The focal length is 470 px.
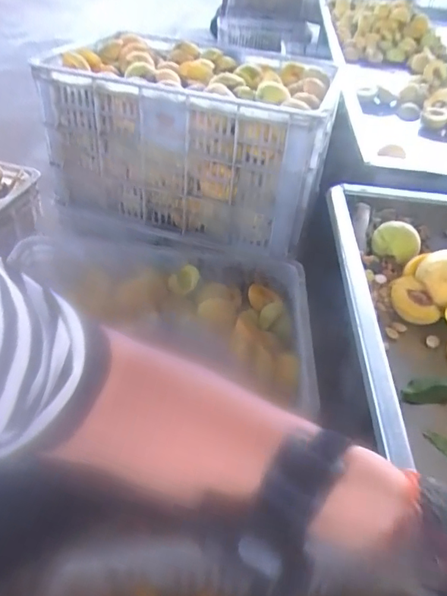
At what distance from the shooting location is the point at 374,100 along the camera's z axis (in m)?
1.399

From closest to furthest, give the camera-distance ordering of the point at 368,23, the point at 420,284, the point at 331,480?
the point at 331,480, the point at 420,284, the point at 368,23

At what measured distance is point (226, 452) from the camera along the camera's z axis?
281 mm

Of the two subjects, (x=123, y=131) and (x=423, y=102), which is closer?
(x=123, y=131)

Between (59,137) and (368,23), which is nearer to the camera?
(59,137)

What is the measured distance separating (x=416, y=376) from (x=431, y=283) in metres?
0.114

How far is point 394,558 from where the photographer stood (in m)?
0.255

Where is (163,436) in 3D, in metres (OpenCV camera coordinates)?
(-0.037, 0.084, 0.286)

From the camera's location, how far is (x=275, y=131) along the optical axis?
0.777m

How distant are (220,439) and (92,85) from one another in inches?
28.96

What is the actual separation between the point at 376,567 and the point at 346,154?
108.5cm

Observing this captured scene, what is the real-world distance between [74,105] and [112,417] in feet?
2.422

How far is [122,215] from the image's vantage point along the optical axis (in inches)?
39.46

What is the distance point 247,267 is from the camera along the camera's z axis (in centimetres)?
94.4

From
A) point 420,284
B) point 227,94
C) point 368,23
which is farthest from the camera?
point 368,23

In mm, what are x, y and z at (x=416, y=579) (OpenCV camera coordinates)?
(103, 150, 251)

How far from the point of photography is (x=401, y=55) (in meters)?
2.236

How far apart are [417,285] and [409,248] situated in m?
0.081

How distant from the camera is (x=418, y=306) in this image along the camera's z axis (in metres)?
0.565

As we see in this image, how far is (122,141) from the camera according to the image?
0.889m

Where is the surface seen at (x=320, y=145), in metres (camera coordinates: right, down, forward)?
(0.172, -0.272, 0.840)

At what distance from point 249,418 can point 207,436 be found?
0.028m
